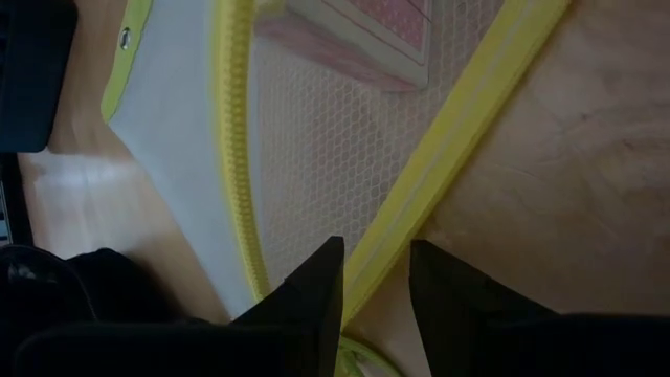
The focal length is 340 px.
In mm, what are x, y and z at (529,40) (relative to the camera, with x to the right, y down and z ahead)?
(55, -43, 96)

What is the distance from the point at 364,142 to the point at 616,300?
0.090 meters

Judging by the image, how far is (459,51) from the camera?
10.8 centimetres

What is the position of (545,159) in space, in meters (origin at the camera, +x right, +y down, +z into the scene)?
(0.059, -0.009, 0.095)

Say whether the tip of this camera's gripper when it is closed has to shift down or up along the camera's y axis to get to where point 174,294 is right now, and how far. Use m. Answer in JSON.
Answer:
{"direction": "down", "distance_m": 0.049}

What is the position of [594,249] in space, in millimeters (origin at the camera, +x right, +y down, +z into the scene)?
(68, 15, 89)

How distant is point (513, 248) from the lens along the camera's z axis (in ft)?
0.330

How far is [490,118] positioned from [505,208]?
28 millimetres

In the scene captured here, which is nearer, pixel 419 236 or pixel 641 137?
pixel 641 137

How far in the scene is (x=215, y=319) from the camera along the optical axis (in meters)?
0.196

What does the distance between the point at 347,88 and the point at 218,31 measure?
9.5 cm

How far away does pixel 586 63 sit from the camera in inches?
3.49

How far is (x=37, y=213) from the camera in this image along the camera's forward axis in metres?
0.419

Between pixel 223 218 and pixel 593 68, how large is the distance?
17.1cm

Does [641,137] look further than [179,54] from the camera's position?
No

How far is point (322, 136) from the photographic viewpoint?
146 millimetres

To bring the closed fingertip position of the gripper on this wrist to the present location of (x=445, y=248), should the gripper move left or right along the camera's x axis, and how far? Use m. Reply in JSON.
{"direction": "right", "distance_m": 0.026}

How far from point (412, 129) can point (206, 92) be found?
134 millimetres

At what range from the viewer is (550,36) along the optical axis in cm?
9.4

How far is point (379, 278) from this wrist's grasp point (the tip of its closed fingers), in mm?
23

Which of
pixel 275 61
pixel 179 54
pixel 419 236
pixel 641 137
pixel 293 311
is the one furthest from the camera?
pixel 179 54

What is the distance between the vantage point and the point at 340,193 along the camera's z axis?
0.142 m

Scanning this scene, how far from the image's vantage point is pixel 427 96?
115mm

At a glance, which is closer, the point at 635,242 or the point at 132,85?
the point at 635,242

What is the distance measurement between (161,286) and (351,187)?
17.1cm

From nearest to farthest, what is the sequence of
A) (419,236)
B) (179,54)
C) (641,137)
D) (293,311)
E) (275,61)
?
(293,311) < (641,137) < (419,236) < (275,61) < (179,54)

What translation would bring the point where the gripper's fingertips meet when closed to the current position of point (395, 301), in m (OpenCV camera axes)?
(0.011, 0.021, 0.015)
